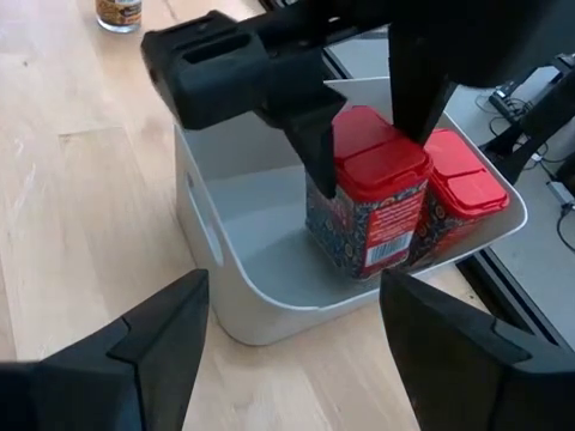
The extra depth of the surface at <144, 122> over the surface at <38, 212> is 3 in.
The surface at <316, 243> appears at a camera distance of 11 in.
The surface at <252, 258> sits 10 in from the camera.
The scene depth at the surface at <258, 311> is 7 in.
The depth of the surface at <7, 73> is 11 in.
From where the picture was taken, the surface at <314, 250> is about 11 in away.
